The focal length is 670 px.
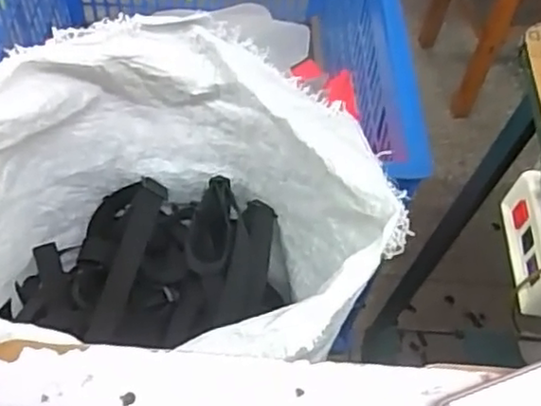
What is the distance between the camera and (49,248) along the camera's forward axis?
2.335ft

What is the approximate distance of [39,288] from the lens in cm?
72.0

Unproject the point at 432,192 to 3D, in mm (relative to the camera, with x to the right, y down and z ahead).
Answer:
(337, -23, 1394)

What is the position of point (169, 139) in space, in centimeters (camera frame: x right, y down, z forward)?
(-10.5, -6.5, 69.2)

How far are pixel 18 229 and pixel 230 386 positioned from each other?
346 millimetres

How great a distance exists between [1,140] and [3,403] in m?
0.232

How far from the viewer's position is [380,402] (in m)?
0.416

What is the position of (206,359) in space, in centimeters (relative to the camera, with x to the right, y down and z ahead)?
(-4.1, 9.8, 42.1)

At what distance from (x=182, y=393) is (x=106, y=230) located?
32.0 centimetres

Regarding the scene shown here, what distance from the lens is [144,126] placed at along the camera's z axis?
67.8 centimetres

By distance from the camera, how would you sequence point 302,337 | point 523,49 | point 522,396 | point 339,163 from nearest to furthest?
1. point 522,396
2. point 302,337
3. point 339,163
4. point 523,49

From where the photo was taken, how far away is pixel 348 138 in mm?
561

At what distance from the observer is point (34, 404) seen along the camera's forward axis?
1.310ft

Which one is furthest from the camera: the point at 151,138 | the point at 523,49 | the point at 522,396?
the point at 151,138

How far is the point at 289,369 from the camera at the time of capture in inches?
16.67

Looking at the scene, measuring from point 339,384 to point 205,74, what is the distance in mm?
323

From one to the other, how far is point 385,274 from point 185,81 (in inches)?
30.75

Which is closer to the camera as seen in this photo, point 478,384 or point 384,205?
point 478,384

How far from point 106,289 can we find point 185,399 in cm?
28.3

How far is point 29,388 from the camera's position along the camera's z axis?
0.403 meters

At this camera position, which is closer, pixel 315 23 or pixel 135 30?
pixel 135 30

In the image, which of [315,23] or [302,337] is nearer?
[302,337]

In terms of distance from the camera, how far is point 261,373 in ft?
1.376
